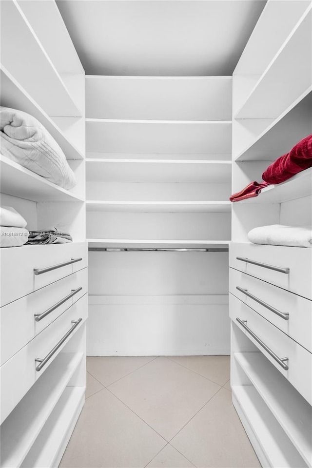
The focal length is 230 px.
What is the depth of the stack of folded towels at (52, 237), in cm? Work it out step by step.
Endpoints: (26, 242), (72, 239)
Actual span ≈ 19.7 cm
Span in pixels = √((72 − 26)² + (242 − 239)²) = 46 px
Distance from the camera = focal length × actual span / span in pixels = 230 × 19.7 / 46 = 98.5 cm
